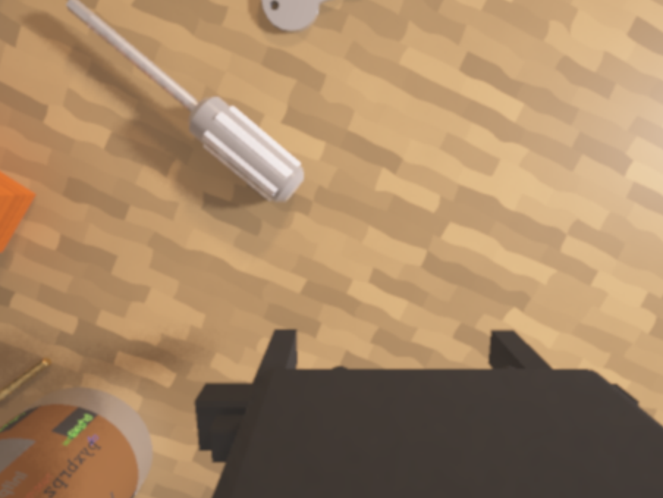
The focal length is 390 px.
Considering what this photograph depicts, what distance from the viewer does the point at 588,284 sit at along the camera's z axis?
0.612 feet

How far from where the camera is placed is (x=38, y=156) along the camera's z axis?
0.578 ft

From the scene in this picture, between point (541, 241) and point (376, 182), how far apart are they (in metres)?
0.085

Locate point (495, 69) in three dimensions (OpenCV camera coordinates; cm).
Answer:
(7.3, -8.0, 17.0)

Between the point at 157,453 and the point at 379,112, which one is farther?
the point at 157,453

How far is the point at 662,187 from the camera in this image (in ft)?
0.587

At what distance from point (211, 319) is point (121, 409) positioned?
0.204 feet

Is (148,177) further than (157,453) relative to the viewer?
No

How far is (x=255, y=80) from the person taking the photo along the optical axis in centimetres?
17.1

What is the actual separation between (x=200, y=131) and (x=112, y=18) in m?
0.065

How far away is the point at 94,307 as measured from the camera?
0.188 m

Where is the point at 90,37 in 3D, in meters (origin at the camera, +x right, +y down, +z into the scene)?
(-0.103, -0.090, 0.168)

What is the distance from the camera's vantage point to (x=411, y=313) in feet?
0.619

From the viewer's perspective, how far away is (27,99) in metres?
0.172

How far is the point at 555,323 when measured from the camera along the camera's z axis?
19.0 centimetres

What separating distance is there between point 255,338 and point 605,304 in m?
0.173
